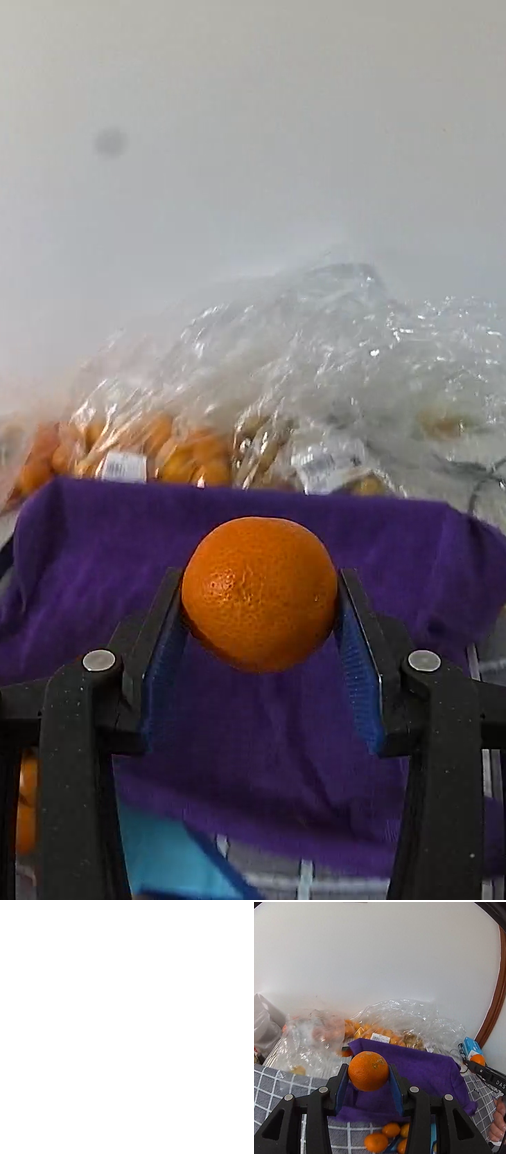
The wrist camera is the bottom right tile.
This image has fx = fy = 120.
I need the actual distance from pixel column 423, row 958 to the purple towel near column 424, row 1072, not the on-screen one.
37.6 cm.
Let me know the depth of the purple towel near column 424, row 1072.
31.2 cm.
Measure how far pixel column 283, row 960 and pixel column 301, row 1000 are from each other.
19.1 cm.
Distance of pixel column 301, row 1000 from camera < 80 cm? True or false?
True.
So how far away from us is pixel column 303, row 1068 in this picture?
21.7 cm.
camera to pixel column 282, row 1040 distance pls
21.2 cm.
